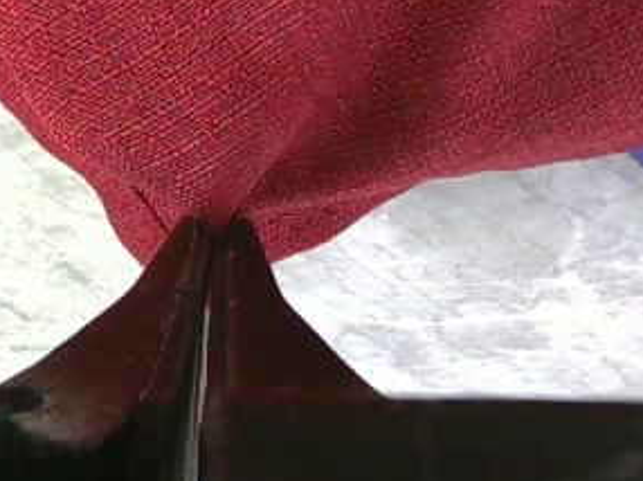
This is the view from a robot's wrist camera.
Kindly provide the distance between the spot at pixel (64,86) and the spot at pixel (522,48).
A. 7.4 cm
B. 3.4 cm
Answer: A
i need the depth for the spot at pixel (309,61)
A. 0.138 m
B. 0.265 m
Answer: A
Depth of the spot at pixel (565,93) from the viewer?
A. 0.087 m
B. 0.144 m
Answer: B
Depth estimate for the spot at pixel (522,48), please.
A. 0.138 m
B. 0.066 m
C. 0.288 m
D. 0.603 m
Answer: A
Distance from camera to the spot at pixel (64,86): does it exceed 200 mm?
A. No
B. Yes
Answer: A
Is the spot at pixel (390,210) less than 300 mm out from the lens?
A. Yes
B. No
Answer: A
